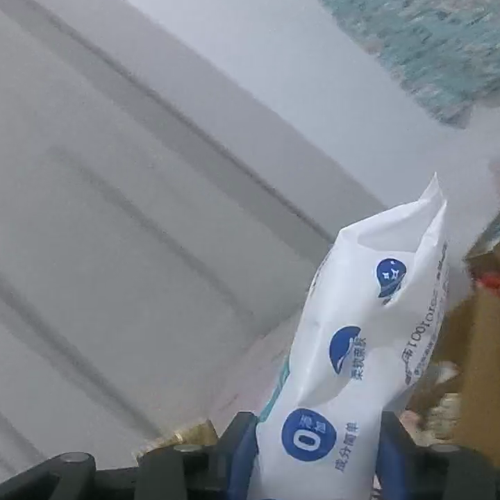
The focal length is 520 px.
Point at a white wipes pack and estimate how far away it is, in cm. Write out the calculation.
Location: (354, 385)
Edges: (288, 356), (400, 398)
Size in pixels = √((400 - 288)² + (398 - 356)²) = 120 px
True size ≈ 2.9 cm
Depth = focal length × true size / size in pixels = 520 × 2.9 / 120 = 12.6 cm
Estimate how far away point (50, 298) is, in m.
1.39
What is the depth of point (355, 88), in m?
1.66
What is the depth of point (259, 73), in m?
1.48
